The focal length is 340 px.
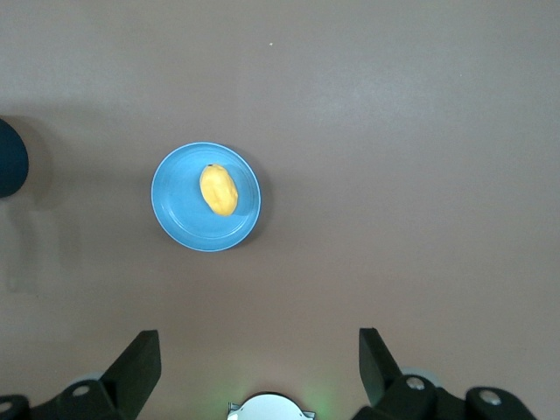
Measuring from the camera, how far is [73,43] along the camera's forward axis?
57.9 cm

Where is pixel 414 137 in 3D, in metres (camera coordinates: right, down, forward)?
(0.224, -0.125, 0.572)

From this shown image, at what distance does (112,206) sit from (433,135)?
0.594 meters

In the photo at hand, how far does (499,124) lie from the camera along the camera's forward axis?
55.7 cm

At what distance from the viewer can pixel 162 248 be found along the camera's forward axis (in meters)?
0.651

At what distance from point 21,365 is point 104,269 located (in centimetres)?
31.8

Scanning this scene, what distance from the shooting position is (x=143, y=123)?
0.601 meters

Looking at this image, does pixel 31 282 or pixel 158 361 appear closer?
pixel 158 361

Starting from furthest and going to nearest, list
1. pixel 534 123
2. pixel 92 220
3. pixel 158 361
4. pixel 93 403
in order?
1. pixel 92 220
2. pixel 534 123
3. pixel 158 361
4. pixel 93 403

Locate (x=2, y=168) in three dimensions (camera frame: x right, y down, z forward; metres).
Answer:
(-0.480, -0.074, 0.576)

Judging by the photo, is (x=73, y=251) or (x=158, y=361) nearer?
(x=158, y=361)

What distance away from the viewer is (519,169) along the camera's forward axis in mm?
570

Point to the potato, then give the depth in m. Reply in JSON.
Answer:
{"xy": [219, 188], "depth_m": 0.548}

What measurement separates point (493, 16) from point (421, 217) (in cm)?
33.5

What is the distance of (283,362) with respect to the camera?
0.687 meters

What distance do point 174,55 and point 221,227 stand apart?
1.012ft

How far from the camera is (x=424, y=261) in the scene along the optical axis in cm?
61.8

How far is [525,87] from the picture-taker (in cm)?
54.1
